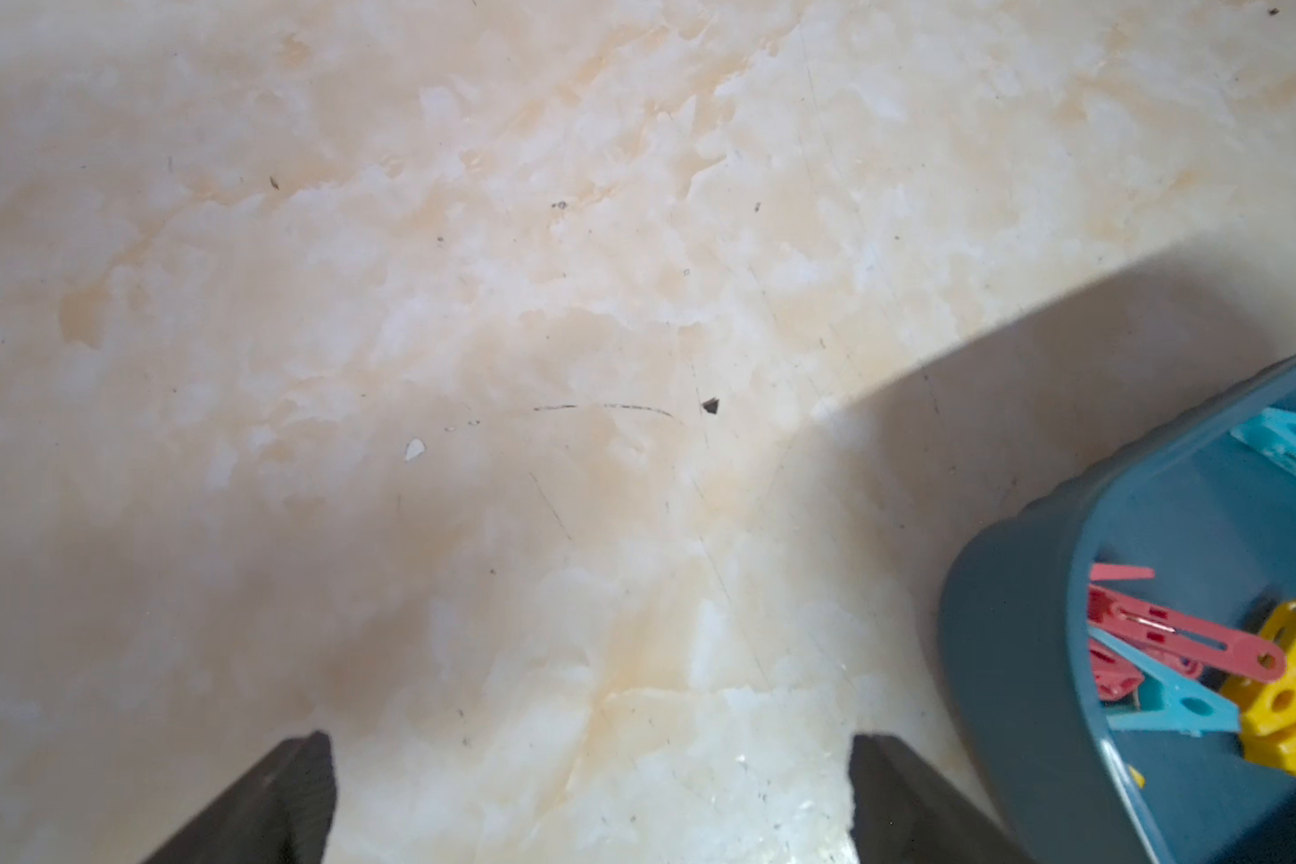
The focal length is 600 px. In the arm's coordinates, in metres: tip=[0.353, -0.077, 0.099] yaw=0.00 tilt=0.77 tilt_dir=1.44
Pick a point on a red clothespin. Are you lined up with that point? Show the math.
Red clothespin: at (1150, 626)
Spot straight below the gripper: (540, 701)
Gap right in the image ≈ 0.198 m
Gap up in the image ≈ 0.019 m
Image right, in the arm's axes = (cos(yaw), sin(yaw)) = (cos(0.00), sin(0.00)) = (1.000, 0.000)
Image up, in the arm's axes = (-sin(yaw), cos(yaw)) = (0.000, 1.000)
Move = gap right × image right + gap up × image up = 0.198 × (1.000, 0.000) + 0.019 × (0.000, 1.000) = (0.198, 0.019) m
Target = tip + move = (0.353, -0.077) + (0.198, 0.019) = (0.551, -0.058) m
Length of the move = √(0.198² + 0.019²) = 0.199 m
Lined up (within 0.02 m)? 0.199 ≥ 0.02, so no
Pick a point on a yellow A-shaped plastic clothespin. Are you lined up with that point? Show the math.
Yellow A-shaped plastic clothespin: at (1275, 704)
Spot straight below the gripper: (540, 701)
Gap right in the image ≈ 0.243 m
Gap up in the image ≈ -0.004 m
Image right, in the arm's axes = (cos(yaw), sin(yaw)) = (cos(0.00), sin(0.00)) = (1.000, 0.000)
Image up, in the arm's axes = (-sin(yaw), cos(yaw)) = (0.000, 1.000)
Move = gap right × image right + gap up × image up = 0.243 × (1.000, 0.000) + (-0.004) × (0.000, 1.000) = (0.243, -0.004) m
Target = tip + move = (0.353, -0.077) + (0.243, -0.004) = (0.596, -0.081) m
Length of the move = √(0.243² + (-0.004)²) = 0.243 m
Lined up (within 0.02 m)? 0.243 ≥ 0.02, so no
